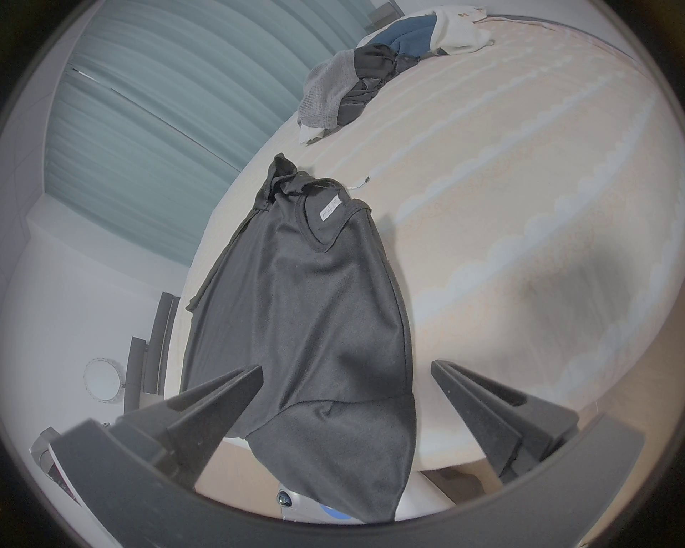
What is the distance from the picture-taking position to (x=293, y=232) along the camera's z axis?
0.763 feet

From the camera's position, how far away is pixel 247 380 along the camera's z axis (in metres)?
0.08

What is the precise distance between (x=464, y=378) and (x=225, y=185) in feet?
6.59

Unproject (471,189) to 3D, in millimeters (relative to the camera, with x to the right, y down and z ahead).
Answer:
(94, -62, 111)

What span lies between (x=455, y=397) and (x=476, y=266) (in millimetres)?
72

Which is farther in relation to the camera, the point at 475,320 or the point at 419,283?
the point at 419,283

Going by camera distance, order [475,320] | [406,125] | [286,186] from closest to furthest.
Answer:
[475,320], [406,125], [286,186]

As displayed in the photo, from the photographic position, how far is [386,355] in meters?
0.11

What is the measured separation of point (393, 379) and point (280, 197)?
28.6 cm

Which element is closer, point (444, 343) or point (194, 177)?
point (444, 343)

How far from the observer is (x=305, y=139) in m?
0.34

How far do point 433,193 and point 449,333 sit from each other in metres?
0.11

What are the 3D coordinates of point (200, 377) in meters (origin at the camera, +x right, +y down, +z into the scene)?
(-0.277, 0.201, 0.279)

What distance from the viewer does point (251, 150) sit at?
1273mm

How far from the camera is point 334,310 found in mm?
146

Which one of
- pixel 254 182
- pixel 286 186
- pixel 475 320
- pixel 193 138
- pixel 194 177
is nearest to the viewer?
pixel 475 320

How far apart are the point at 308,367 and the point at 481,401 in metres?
0.12

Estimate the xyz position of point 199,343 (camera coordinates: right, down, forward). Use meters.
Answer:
(-0.323, 0.156, 0.342)

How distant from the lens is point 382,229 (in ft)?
0.49

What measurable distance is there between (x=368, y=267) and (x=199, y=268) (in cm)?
84.5

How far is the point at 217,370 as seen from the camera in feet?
0.80

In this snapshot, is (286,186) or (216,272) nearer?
(286,186)

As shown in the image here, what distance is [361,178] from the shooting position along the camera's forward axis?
196 mm
